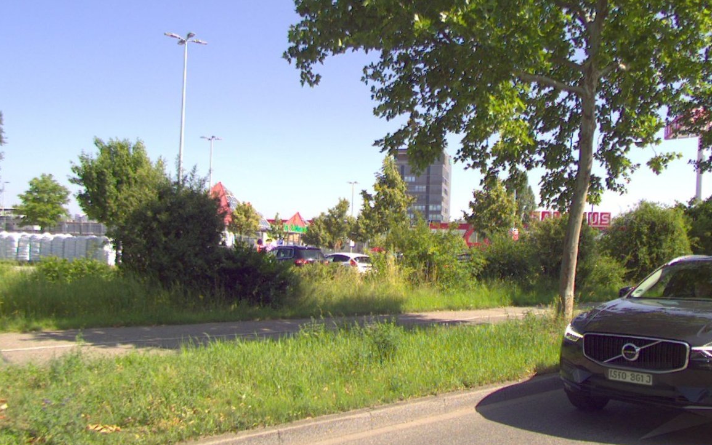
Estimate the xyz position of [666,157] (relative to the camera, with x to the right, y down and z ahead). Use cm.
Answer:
(653, -129, 1316)

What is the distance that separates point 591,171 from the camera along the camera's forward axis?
13638 millimetres

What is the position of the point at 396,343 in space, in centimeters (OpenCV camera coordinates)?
(50, 145, 755)

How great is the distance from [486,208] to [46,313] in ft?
83.7

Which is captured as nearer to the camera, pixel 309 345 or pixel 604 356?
pixel 604 356

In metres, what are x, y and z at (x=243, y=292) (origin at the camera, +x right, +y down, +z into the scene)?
(-2.82, 1.70, 15.16)

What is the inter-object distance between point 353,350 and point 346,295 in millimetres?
9236

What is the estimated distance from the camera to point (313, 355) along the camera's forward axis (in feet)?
26.1

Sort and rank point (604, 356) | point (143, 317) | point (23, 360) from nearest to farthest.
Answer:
point (604, 356) → point (23, 360) → point (143, 317)

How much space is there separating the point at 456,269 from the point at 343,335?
11.8 meters

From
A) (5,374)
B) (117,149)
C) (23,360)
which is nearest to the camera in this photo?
(5,374)

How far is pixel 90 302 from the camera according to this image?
12.8 m

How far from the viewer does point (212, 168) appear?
1585 cm

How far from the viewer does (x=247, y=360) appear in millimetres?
7130

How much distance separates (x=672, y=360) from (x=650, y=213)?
82.6ft

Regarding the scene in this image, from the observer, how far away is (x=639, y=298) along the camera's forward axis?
655 cm

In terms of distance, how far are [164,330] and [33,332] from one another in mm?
2232

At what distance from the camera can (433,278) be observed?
65.2ft

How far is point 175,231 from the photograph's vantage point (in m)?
14.6

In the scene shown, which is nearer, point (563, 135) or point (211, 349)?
point (211, 349)

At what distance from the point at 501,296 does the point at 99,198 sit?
76.2 ft

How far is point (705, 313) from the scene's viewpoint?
214 inches
